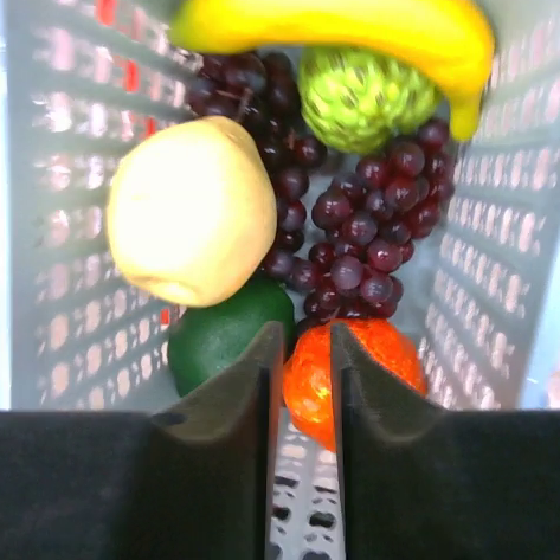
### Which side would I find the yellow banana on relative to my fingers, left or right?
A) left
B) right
B

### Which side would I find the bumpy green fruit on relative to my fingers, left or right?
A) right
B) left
A

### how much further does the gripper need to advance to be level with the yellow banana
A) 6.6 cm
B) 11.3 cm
B

